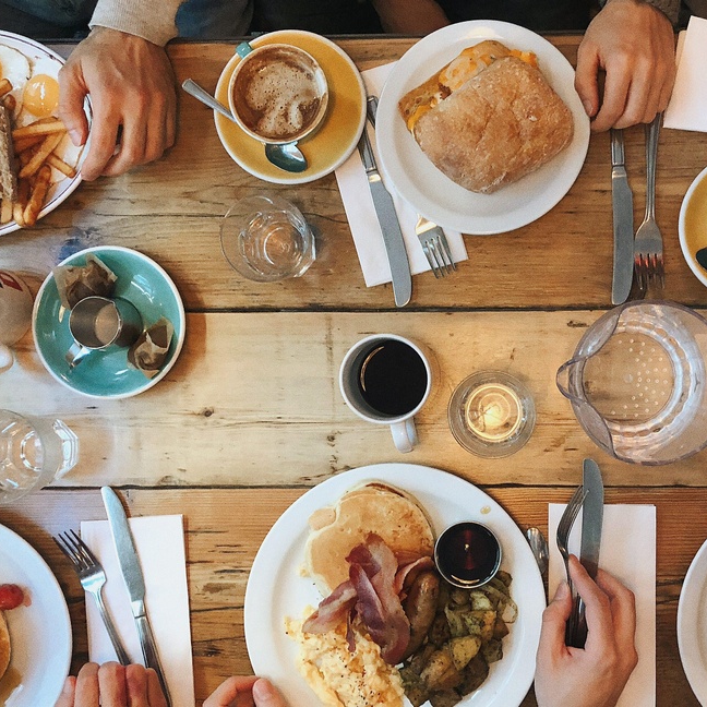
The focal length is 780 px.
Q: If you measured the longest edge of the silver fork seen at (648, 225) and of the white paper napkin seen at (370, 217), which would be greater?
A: the white paper napkin
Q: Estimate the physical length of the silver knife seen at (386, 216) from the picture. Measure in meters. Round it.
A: 0.21 m
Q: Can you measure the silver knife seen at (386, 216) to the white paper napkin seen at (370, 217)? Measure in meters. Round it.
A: 0.02 m
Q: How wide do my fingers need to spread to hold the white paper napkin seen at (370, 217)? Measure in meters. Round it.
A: 0.11 m
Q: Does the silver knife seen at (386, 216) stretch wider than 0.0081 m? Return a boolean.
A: true
